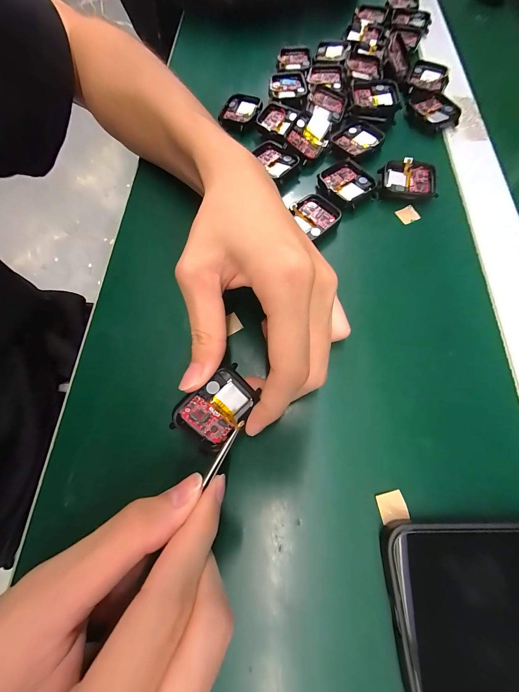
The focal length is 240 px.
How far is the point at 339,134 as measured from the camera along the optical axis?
221 mm

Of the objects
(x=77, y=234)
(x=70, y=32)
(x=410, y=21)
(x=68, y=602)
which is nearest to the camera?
(x=68, y=602)

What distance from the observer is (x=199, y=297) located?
125 millimetres

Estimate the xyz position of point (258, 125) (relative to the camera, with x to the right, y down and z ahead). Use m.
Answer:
(-0.001, -0.214, 0.232)

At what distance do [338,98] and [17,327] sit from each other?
408mm

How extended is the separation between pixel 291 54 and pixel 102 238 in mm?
1197

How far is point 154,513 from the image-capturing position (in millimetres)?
104

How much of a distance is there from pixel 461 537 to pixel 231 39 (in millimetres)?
568

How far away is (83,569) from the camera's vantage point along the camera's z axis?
0.090 metres

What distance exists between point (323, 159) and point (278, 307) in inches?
7.84

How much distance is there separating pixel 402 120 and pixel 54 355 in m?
0.471

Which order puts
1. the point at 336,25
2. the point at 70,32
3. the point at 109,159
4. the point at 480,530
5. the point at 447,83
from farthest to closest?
the point at 109,159
the point at 336,25
the point at 447,83
the point at 70,32
the point at 480,530

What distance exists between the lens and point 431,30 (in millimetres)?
276

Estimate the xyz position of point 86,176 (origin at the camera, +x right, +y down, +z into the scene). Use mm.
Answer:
(-965, -949, 1338)

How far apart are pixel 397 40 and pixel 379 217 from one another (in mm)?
199

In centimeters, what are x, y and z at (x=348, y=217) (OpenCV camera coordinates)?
(7.6, -11.1, 20.6)

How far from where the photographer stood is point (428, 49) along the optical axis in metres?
0.270

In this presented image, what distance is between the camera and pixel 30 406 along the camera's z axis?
0.297m

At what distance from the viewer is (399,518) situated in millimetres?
133

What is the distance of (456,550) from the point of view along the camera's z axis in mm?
120

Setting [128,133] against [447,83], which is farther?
[447,83]

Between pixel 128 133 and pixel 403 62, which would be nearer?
pixel 128 133

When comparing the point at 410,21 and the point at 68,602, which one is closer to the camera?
the point at 68,602
